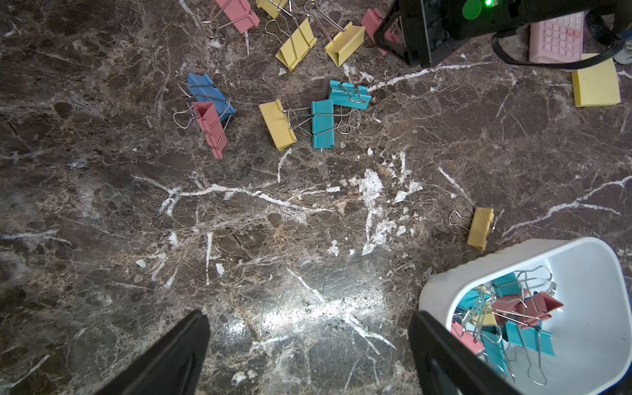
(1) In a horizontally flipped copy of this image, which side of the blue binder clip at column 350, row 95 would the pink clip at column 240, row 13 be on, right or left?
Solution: Right
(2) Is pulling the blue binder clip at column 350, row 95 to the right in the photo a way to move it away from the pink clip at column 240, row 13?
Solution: Yes
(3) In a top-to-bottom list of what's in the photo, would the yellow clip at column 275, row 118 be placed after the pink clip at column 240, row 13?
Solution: Yes
